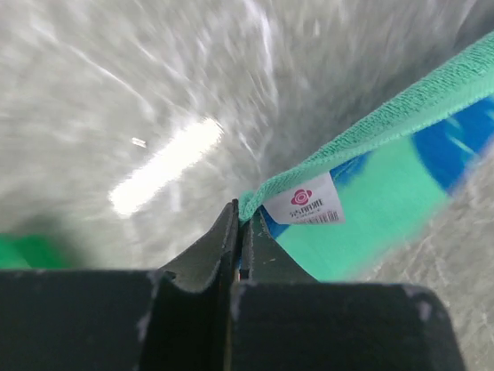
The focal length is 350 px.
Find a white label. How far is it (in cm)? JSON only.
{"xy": [312, 202], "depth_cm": 14.7}
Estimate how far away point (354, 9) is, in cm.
29.5
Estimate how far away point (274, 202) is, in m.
0.144
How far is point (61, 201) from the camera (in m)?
0.299
